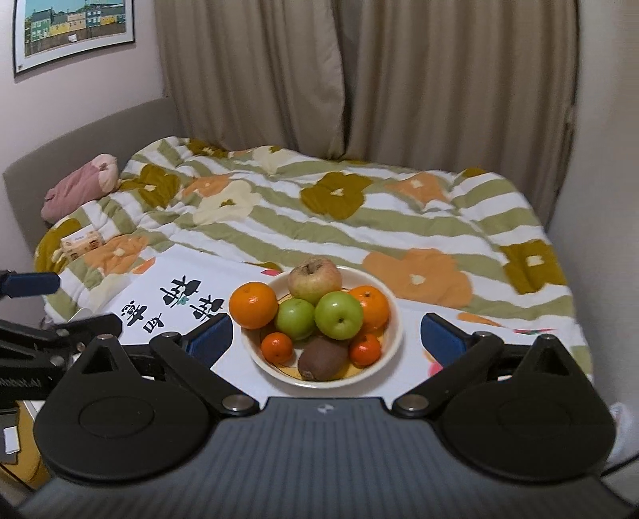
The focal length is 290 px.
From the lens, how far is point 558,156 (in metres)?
0.950

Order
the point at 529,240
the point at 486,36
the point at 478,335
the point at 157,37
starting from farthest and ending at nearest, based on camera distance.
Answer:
the point at 157,37 > the point at 486,36 > the point at 529,240 > the point at 478,335

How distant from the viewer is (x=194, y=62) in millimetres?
1333

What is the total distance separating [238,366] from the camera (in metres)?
0.336

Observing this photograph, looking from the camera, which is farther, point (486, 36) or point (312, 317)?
point (486, 36)

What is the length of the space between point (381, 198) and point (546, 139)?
2.842 feet

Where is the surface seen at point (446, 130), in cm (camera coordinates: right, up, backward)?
(54.2, 50.7, -116.8)

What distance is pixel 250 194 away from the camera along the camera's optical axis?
1083 mm

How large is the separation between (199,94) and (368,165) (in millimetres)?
1063

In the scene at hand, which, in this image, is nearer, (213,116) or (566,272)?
(566,272)

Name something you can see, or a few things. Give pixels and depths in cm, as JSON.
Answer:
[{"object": "striped floral quilt", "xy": [340, 208], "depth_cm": 97.4}, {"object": "pink plush toy", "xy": [80, 188], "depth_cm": 89.2}, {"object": "brown kiwi", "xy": [322, 358], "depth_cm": 30.1}, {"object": "white bowl", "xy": [395, 331], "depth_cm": 33.7}, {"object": "yellowish apple", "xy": [314, 280], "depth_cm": 36.9}, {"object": "small tissue pack", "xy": [82, 242], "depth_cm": 77.4}]

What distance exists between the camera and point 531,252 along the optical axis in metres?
0.729

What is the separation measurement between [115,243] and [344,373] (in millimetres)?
963

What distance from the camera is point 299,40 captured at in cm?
105.8

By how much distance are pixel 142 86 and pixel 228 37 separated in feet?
1.992

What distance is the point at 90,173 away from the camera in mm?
916

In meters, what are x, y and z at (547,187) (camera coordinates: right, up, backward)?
(1.019, 0.264, -1.054)

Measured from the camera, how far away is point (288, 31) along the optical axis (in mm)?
1069
